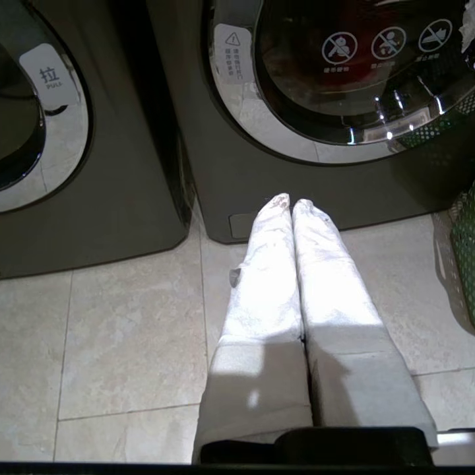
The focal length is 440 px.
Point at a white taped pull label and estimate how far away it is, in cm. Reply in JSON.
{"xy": [232, 37], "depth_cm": 60.6}
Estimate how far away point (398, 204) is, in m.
1.046
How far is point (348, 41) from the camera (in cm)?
64.2
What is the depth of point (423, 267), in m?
1.061
